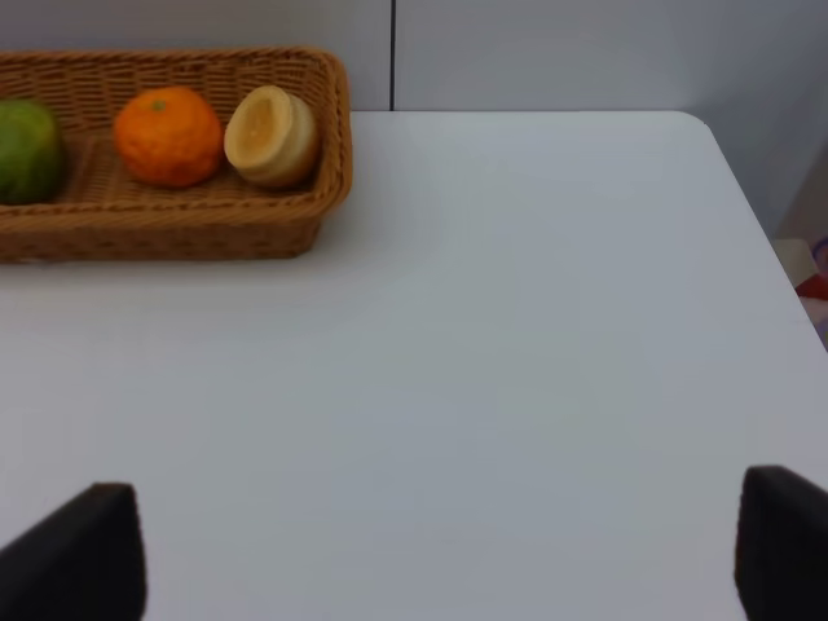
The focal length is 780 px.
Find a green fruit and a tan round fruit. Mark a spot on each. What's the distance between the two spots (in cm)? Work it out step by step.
Green fruit: at (26, 150), depth ≈ 52.7 cm
Tan round fruit: at (272, 133), depth ≈ 54.8 cm
Difference across the image ≈ 16.1 cm
Depth difference = 54.8 - 52.7 = 2.1 cm
Total distance = √(difference across the image² + depth difference²) = √(16.1² + 2.1²) = 16.2 cm
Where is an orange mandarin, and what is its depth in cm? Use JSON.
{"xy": [170, 133], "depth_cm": 54.7}
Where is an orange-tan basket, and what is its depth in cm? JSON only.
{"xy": [170, 230], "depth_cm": 51.1}
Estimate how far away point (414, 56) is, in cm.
65.1
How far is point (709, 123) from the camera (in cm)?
71.2
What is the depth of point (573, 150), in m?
0.66
